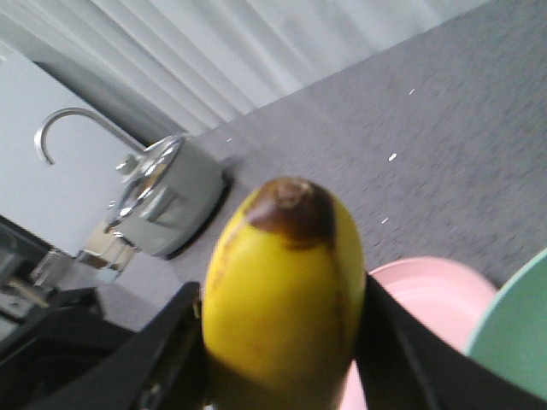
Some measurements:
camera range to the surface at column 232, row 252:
8.6 cm
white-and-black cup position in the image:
can't see any white-and-black cup
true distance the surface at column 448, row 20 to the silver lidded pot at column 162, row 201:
56.3 cm
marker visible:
no
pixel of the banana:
column 283, row 283
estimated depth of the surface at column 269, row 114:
100.7 cm
